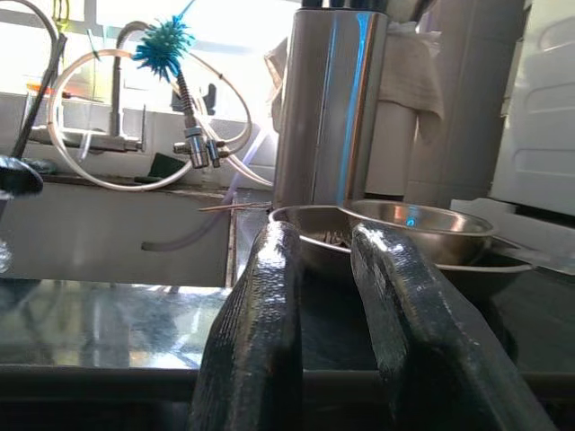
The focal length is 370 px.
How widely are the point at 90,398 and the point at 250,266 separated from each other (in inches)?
4.29

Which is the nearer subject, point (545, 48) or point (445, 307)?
point (445, 307)

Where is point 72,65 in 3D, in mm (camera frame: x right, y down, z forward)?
(-345, -229, 559)

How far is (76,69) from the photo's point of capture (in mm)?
567

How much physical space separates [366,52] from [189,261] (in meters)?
0.434

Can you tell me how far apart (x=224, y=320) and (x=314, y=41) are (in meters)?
0.389

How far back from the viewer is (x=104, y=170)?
613mm

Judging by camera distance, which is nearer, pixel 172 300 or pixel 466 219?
pixel 172 300

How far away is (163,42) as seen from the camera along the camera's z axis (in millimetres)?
447

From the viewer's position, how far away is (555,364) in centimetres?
18.1

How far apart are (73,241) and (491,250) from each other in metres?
0.608

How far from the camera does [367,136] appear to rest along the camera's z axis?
405 millimetres

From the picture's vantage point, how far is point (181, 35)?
1.499 ft

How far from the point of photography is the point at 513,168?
0.532 m

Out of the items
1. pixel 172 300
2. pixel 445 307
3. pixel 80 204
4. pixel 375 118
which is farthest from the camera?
pixel 80 204

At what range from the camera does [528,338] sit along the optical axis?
0.206 metres

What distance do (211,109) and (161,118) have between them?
9.2 cm

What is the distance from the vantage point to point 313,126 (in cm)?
40.0

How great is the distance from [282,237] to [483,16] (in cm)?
81.1

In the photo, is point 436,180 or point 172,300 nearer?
point 172,300

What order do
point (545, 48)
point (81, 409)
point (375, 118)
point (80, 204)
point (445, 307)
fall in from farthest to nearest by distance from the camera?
1. point (80, 204)
2. point (545, 48)
3. point (375, 118)
4. point (81, 409)
5. point (445, 307)

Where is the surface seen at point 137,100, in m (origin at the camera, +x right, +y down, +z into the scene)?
(-0.263, -0.191, 0.612)

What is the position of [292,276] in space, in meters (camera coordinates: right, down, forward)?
(0.001, 0.013, 0.071)
